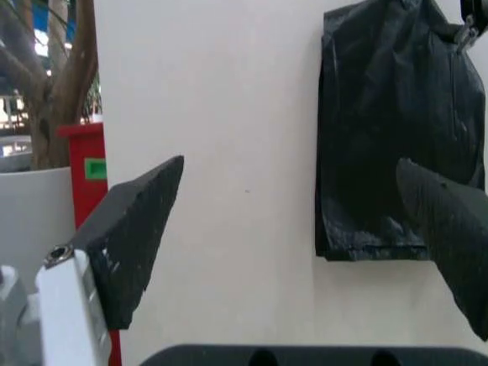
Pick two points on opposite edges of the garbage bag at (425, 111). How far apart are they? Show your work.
True size ≈ 29.7 cm
Edges: (319, 111), (484, 112)
Size in the image = sqrt((484 - 319)^2 + (112 - 111)^2) = 165 px
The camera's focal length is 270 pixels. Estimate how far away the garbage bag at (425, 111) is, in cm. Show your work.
Depth = focal length * true size / size in the image = 270 * 29.7 / 165 = 48.6 cm
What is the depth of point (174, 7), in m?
0.49
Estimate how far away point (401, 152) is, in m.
0.48
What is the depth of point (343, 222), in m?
0.50
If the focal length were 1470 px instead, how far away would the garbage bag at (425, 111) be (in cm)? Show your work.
Depth = focal length * true size / size in the image = 1470 * 29.7 / 165 = 264.6 cm
